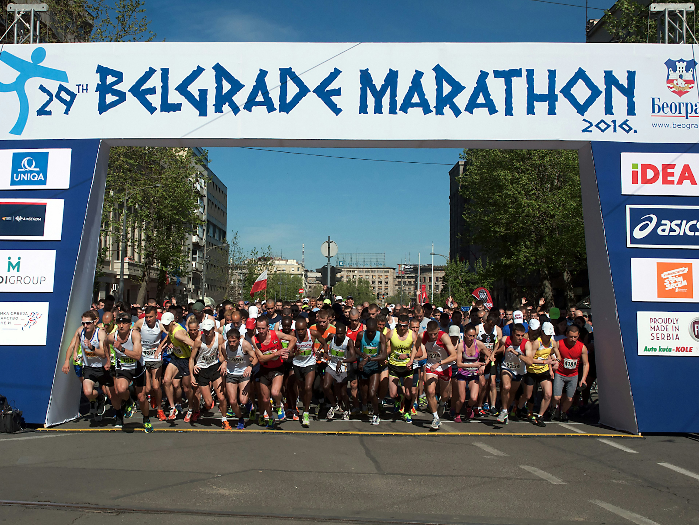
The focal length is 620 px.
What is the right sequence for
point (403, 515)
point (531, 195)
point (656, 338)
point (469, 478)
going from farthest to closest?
point (531, 195) > point (656, 338) > point (469, 478) > point (403, 515)

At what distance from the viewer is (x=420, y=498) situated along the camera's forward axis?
5.68 metres

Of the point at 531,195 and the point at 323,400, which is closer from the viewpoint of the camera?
the point at 323,400

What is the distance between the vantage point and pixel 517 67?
954 centimetres

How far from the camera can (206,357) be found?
9109 mm

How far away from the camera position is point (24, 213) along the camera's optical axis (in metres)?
9.32

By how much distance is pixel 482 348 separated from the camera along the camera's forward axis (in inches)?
389

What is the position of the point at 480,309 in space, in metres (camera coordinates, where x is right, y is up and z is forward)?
(2.55, -0.93, 12.09)

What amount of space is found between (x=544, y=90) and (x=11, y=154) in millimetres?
8221

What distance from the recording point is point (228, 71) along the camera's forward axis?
31.6 ft

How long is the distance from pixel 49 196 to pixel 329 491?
21.2ft

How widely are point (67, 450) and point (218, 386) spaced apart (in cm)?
240

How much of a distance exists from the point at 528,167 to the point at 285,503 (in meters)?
30.3

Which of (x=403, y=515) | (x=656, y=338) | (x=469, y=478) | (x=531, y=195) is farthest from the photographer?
(x=531, y=195)

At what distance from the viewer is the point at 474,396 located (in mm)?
9750

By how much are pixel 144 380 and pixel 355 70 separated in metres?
5.68

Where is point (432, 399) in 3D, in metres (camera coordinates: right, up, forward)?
(1.25, -2.06, 9.29)

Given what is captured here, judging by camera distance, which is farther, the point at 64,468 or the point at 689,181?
the point at 689,181

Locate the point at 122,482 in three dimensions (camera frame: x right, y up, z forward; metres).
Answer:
(-2.21, -2.14, 6.02)

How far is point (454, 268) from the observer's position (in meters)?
56.7

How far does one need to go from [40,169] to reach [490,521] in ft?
26.6

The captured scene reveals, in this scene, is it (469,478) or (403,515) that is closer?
(403,515)

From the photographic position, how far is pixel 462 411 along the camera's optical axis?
1072 centimetres
